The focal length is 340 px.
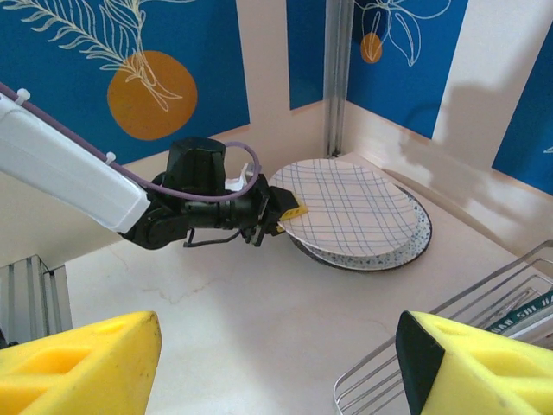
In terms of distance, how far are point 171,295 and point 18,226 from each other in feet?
1.046

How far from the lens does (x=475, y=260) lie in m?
0.584

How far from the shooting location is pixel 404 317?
0.292ft

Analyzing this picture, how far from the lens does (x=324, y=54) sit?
0.769 m

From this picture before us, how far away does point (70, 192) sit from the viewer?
32.2cm

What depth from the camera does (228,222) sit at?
18.62 inches

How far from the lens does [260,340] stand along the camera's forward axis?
496 mm

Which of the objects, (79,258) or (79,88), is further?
(79,258)

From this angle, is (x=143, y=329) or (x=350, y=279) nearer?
(x=143, y=329)

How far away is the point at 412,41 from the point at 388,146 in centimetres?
22.6

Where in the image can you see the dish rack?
[492,298]

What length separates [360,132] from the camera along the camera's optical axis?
83.8 cm

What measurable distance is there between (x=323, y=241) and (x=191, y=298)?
0.238m

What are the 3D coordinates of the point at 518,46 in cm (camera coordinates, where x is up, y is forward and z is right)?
(23.1, 48.2, 34.8)

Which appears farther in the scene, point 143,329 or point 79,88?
point 79,88

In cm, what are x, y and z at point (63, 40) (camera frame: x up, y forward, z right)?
(25.1, 50.5, -31.8)

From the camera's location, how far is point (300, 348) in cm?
48.2

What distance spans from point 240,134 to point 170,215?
401 mm
